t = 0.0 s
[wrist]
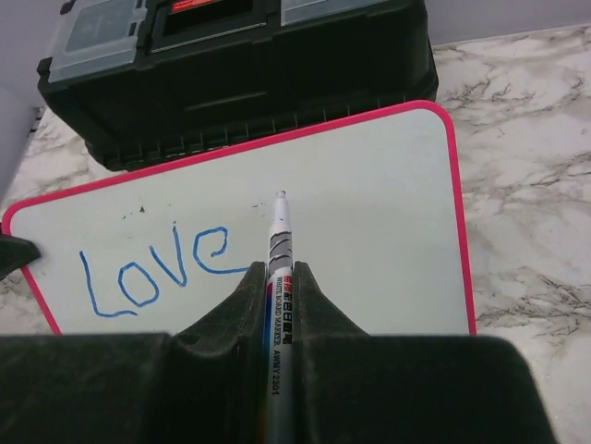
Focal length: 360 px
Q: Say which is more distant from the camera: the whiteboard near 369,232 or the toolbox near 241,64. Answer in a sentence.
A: In this photo, of the whiteboard near 369,232 and the toolbox near 241,64, the more distant one is the toolbox.
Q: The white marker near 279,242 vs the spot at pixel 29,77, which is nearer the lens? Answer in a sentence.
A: Of the two, the white marker near 279,242 and the spot at pixel 29,77, the one nearest the camera is the white marker near 279,242.
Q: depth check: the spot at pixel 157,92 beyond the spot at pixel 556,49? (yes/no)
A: No.
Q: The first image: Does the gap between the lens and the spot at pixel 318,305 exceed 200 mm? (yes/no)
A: No.
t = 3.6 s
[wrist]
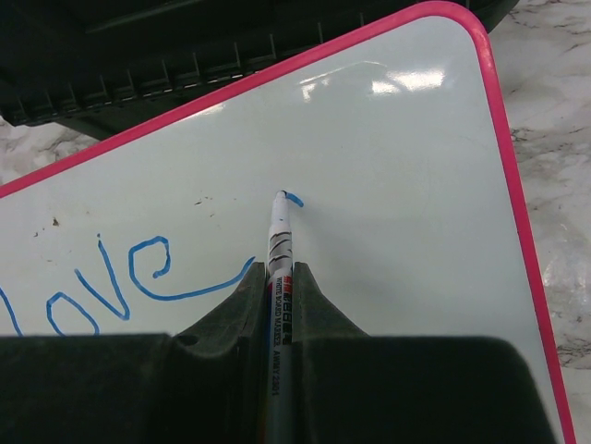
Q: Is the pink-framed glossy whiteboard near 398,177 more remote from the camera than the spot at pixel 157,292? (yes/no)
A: No.
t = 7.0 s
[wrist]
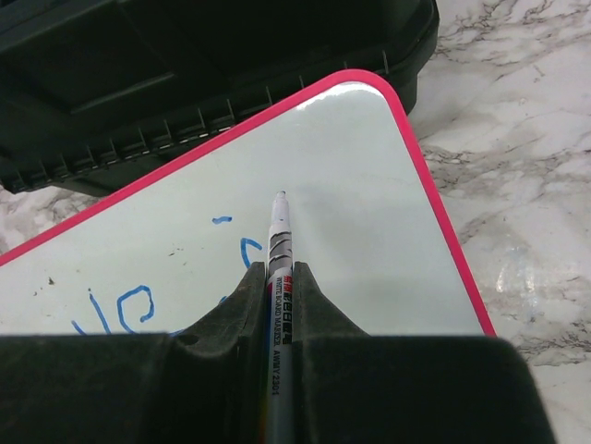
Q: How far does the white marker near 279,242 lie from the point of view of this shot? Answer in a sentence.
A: In this image, the depth of the white marker near 279,242 is roughly 148 mm.
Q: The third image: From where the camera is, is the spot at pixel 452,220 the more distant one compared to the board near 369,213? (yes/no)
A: Yes.
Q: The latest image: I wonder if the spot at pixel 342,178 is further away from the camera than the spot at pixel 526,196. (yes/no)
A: No.
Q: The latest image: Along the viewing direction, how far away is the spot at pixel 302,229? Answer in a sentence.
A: The camera sees the spot at pixel 302,229 at a depth of 201 mm.
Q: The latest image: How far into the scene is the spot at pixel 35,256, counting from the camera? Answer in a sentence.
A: The distance between the lens and the spot at pixel 35,256 is 227 mm.
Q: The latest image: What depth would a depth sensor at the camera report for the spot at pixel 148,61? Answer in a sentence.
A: The range from the camera to the spot at pixel 148,61 is 228 mm.
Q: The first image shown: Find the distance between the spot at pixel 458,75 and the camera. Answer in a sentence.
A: The depth at the spot at pixel 458,75 is 497 mm.
